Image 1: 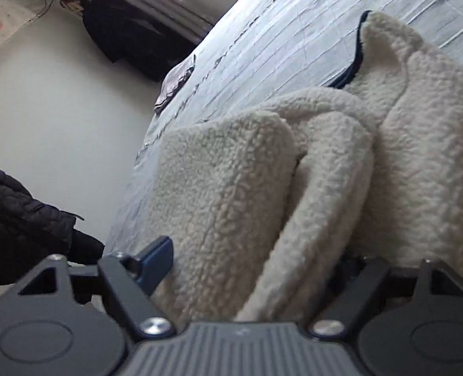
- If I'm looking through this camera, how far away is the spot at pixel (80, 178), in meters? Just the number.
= 1.71
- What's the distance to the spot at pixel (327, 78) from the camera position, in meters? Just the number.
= 0.33
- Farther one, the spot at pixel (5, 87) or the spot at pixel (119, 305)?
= spot at pixel (5, 87)
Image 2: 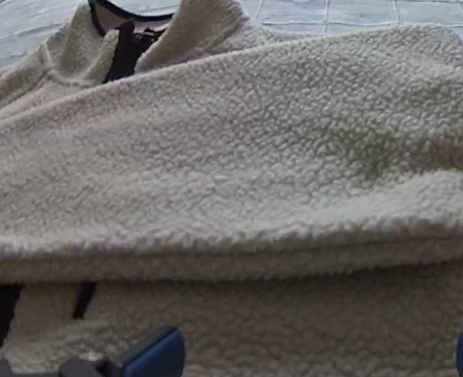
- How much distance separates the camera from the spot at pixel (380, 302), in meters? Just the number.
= 0.18
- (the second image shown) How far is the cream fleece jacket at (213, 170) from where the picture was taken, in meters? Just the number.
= 0.24
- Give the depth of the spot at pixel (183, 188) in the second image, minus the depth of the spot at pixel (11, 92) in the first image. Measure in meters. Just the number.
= -1.29
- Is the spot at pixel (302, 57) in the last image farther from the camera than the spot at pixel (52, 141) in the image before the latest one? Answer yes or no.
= No.
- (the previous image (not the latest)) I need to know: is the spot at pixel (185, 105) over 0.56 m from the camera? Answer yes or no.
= Yes.
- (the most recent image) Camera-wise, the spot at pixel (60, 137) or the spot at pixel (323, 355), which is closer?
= spot at pixel (323, 355)
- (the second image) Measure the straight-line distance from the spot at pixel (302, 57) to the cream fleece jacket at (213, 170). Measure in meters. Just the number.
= 0.11
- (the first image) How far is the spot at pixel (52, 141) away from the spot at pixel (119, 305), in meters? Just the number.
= 1.98
